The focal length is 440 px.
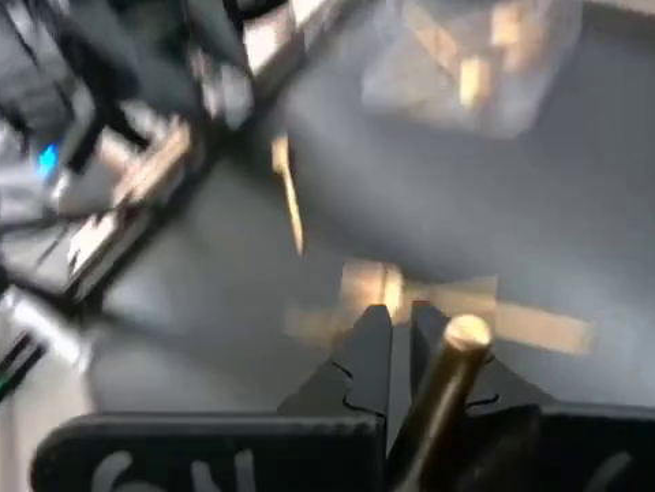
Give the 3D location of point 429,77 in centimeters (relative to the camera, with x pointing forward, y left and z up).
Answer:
(52.1, -12.1, 19.9)

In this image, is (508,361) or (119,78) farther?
(508,361)

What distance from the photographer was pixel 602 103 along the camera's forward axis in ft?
1.273

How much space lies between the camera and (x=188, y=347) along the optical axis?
55.4cm

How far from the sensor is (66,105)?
25.1cm

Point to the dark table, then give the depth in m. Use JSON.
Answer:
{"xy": [616, 205], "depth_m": 0.345}

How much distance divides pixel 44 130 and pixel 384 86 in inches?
16.12

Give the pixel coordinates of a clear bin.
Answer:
(479, 56)

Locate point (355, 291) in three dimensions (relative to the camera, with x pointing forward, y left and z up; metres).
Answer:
(0.450, -0.029, -0.046)

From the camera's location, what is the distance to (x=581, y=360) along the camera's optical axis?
1.027 feet

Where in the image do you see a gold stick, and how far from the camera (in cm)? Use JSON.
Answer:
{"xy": [441, 376], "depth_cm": 7.2}

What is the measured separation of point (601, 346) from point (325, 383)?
0.317 metres

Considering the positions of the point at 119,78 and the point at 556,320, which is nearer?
the point at 119,78

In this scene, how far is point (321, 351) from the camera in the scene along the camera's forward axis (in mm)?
441

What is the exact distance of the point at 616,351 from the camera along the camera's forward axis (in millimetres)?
303

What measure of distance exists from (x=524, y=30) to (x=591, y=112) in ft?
0.444

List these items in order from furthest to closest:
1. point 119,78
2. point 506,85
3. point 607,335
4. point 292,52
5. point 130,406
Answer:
point 292,52 → point 130,406 → point 506,85 → point 607,335 → point 119,78

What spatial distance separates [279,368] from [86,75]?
12.48 inches

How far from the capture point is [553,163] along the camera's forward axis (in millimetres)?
390

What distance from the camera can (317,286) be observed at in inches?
18.95
